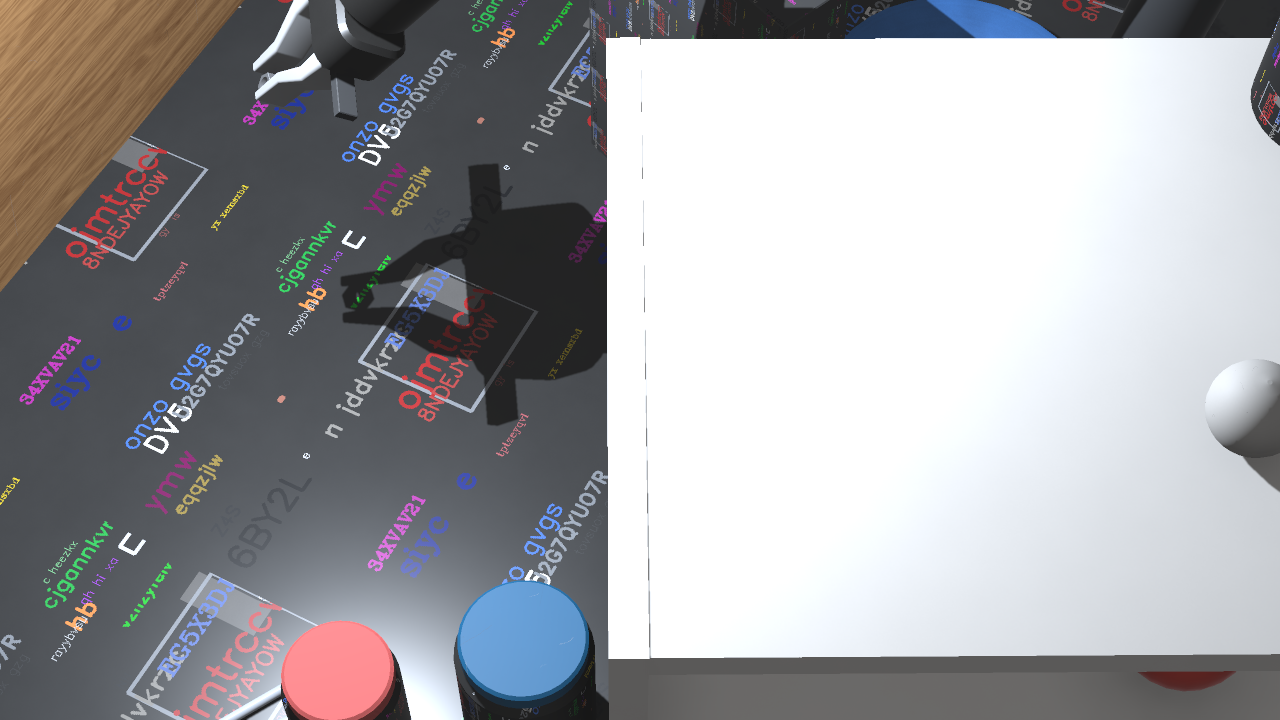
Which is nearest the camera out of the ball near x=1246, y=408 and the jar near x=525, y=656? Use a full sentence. From the camera's viewpoint, the closer of the ball near x=1246, y=408 and the jar near x=525, y=656 is the ball.
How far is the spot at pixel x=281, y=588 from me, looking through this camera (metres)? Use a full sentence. The spot at pixel x=281, y=588 has a depth from the camera of 1.31 m.
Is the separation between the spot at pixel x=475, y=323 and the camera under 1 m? Nope
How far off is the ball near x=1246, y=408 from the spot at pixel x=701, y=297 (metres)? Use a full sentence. The real-world distance between the spot at pixel x=701, y=297 and the ball near x=1246, y=408 is approximately 0.23 m.
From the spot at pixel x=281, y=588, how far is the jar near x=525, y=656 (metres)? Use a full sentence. Measured in 3D, the distance from the spot at pixel x=281, y=588 to the jar near x=525, y=656 is 0.23 m.
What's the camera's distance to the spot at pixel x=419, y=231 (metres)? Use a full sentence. The distance between the lens and the spot at pixel x=419, y=231 is 1.46 m.
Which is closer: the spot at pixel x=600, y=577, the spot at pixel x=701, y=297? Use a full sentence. Between the spot at pixel x=600, y=577 and the spot at pixel x=701, y=297, the lens is nearest to the spot at pixel x=701, y=297.
